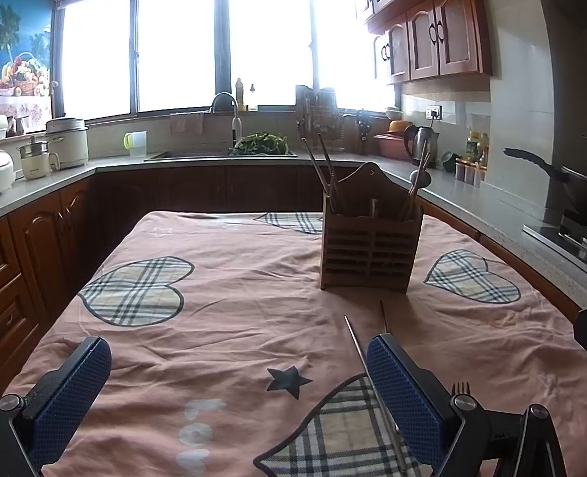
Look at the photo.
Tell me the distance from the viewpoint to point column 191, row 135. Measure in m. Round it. 1.90
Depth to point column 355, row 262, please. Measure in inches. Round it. 18
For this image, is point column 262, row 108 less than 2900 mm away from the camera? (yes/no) Yes.
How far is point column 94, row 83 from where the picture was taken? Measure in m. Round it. 1.83
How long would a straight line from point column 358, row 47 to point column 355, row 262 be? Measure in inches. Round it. 86
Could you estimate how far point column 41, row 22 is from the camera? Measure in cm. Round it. 132
